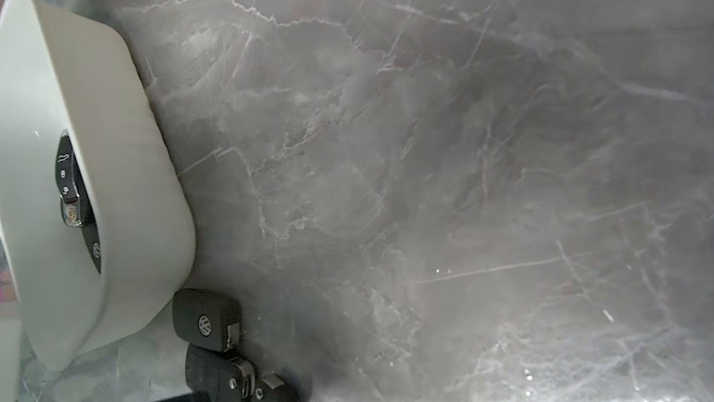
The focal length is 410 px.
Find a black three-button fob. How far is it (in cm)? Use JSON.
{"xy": [205, 313], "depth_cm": 26.5}
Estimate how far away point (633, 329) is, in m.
0.146
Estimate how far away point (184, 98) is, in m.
0.294
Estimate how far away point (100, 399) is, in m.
0.404
